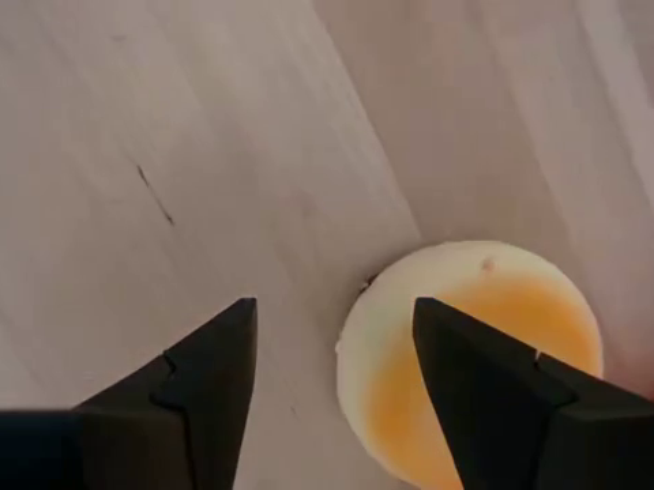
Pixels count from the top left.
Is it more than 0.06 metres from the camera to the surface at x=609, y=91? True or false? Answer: true
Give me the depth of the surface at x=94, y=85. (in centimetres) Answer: Its depth is about 12.9 centimetres.
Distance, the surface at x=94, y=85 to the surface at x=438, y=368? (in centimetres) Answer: It's about 12.4 centimetres.
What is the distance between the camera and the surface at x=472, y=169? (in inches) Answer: It's about 5.9 inches away.
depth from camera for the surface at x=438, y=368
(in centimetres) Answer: Somewhere near 9.3 centimetres.
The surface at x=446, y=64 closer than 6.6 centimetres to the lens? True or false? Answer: false
